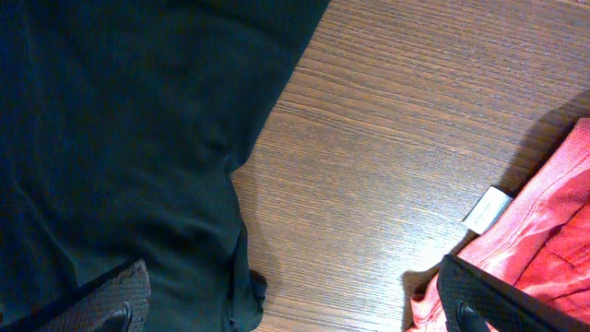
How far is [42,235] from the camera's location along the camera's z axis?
0.222m

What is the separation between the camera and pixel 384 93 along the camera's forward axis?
0.197 m

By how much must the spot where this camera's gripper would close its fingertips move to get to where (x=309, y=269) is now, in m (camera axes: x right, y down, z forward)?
(0.011, 0.047, 0.139)

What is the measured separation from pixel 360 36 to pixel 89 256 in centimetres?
24.7

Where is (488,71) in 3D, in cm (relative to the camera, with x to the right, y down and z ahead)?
(12.4, -6.1, 19.1)

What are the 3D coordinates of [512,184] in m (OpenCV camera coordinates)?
(0.153, 0.013, 0.210)

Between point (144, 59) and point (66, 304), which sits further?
point (144, 59)

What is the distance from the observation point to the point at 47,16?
18.5cm

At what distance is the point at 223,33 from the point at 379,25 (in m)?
0.097

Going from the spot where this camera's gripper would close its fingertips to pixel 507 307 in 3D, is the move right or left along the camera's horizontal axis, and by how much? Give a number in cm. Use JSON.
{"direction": "right", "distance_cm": 4.8}

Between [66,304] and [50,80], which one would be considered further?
[50,80]

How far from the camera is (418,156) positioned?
8.17 inches

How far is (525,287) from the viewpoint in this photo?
21.9 cm

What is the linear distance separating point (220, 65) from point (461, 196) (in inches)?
7.45

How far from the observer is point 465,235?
0.222 m

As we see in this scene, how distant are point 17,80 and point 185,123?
4.54 inches

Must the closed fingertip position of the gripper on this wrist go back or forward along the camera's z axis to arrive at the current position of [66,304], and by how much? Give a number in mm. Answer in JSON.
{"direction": "back", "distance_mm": 31}

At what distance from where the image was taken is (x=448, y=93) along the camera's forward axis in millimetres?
196

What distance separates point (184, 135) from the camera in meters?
0.199

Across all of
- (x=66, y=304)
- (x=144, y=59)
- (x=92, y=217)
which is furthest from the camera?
(x=92, y=217)

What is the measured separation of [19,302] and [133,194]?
0.139 metres

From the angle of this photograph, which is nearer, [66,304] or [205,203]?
[66,304]

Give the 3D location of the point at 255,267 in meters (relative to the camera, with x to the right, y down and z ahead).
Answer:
(-0.032, 0.080, 0.236)

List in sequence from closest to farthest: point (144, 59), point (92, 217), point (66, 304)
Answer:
point (66, 304)
point (144, 59)
point (92, 217)

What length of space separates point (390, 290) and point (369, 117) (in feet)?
0.456

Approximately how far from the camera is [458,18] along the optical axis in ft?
0.603

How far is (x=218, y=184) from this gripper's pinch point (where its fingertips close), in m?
0.122
